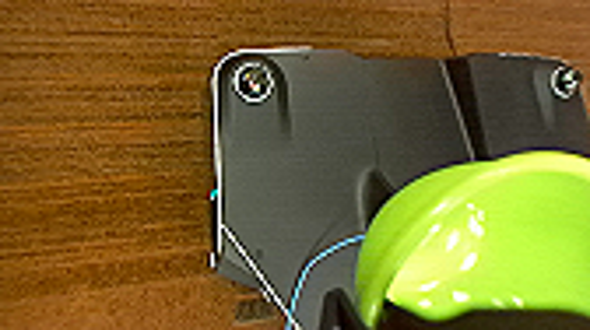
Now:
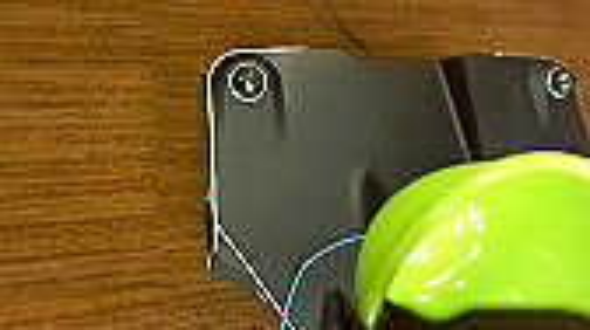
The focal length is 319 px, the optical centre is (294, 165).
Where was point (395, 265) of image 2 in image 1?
on the gripper
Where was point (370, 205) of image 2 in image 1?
on the gripper
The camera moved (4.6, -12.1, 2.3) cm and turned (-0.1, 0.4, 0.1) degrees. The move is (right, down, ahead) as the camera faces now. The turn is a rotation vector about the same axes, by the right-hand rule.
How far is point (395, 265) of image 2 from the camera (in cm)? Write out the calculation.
In image 1: it moves with the camera, so can't triangulate
Estimated depth ≈ 11.7 cm
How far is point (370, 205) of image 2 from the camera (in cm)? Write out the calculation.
In image 1: it moves with the camera, so can't triangulate
Estimated depth ≈ 44.1 cm
